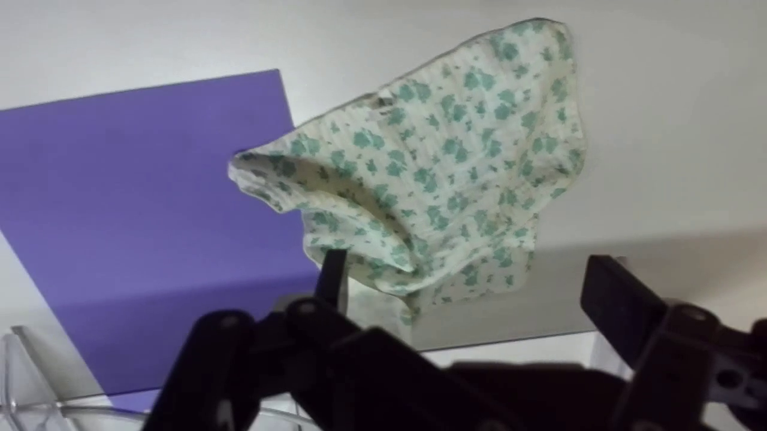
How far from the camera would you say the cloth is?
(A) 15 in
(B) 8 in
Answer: (A)
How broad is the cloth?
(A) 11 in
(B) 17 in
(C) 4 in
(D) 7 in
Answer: (A)
